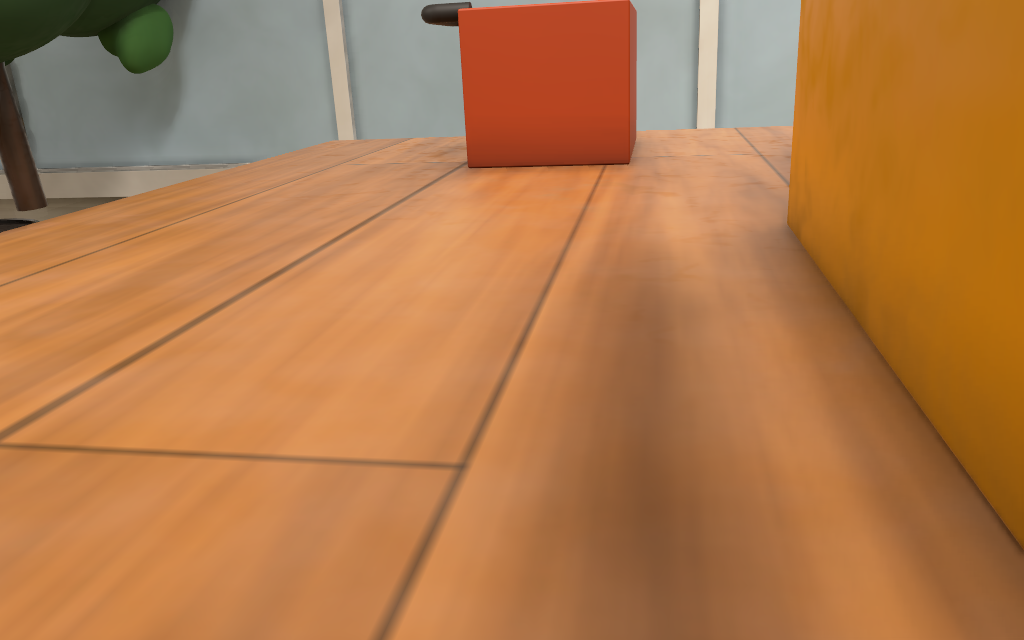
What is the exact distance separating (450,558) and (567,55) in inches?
22.04

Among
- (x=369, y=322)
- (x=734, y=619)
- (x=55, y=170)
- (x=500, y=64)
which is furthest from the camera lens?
(x=55, y=170)

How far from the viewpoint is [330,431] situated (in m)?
0.206

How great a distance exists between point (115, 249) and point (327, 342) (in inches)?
9.08

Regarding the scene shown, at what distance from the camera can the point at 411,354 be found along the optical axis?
25.8cm

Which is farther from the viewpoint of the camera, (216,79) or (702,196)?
(216,79)

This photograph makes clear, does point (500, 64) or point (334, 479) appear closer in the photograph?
point (334, 479)

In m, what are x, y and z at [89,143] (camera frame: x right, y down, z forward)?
(-1.688, -0.705, 3.153)

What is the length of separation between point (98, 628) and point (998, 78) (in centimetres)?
19.7

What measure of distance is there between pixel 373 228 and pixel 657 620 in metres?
0.358

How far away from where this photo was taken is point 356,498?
0.570 feet

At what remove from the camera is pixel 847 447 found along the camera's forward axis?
0.607 feet

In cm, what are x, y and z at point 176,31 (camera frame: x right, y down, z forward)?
(-125.1, -107.6, 294.3)

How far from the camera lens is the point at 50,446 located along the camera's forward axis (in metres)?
0.206

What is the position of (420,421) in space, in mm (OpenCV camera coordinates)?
(-24, 27, 209)

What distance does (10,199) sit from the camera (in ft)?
10.897

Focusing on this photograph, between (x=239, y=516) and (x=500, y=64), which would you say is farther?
(x=500, y=64)

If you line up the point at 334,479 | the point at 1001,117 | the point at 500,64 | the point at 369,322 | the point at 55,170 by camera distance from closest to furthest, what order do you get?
the point at 1001,117
the point at 334,479
the point at 369,322
the point at 500,64
the point at 55,170

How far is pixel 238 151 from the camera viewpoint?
3.052 meters

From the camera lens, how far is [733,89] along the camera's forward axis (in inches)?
105.07

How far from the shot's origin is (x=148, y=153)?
312.2cm

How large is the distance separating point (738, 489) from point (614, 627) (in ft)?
0.171

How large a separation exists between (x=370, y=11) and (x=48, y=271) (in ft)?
8.672
